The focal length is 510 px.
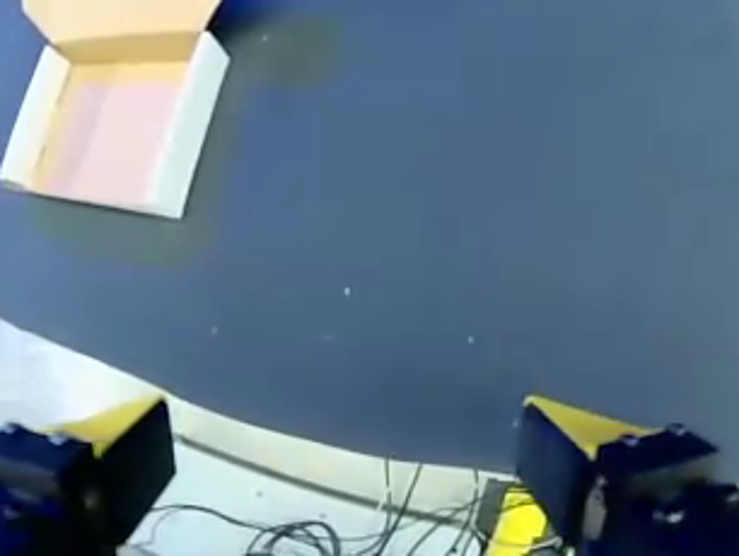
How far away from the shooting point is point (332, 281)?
33.9 cm

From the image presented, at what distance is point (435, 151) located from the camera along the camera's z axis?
334 millimetres

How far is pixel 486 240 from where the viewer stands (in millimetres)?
321

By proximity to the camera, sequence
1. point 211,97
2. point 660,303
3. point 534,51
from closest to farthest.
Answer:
1. point 660,303
2. point 534,51
3. point 211,97

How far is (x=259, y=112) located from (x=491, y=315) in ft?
0.741

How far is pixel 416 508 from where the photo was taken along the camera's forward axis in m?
0.974

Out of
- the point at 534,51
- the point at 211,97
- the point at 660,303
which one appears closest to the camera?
the point at 660,303

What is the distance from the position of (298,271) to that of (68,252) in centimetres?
22.2

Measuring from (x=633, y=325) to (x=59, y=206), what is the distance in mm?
477

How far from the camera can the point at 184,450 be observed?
1057 mm

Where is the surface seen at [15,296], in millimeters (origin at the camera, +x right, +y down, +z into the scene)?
(-339, 29, 403)

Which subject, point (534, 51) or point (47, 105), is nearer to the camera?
point (534, 51)

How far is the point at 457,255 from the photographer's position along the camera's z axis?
0.324 m

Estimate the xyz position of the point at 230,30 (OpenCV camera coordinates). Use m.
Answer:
(-0.118, -0.209, 0.382)

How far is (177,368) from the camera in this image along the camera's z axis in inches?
14.02

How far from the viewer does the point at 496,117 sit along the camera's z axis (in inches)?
12.90

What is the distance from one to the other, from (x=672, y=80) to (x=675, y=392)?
0.219 metres

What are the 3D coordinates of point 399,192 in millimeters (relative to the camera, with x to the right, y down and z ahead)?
(21, -57, 336)

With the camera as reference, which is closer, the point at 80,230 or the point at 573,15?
the point at 573,15

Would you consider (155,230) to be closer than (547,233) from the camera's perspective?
No

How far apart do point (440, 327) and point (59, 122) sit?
40.3 centimetres

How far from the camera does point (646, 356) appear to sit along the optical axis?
29.1 cm

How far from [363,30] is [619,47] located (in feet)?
0.650
